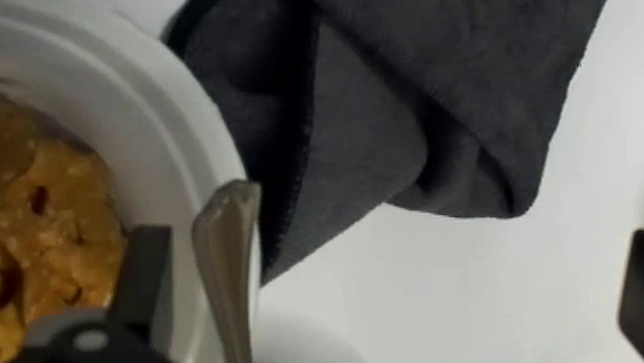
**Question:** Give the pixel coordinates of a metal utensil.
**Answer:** (225, 267)

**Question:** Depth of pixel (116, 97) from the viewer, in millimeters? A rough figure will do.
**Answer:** 202 millimetres.

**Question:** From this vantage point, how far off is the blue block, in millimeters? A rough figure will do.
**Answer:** I'd need a view that shows the blue block, and this one doesn't.

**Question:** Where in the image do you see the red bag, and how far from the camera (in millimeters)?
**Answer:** I can't see the red bag here.

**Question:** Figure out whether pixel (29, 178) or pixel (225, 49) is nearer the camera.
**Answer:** Pixel (29, 178).

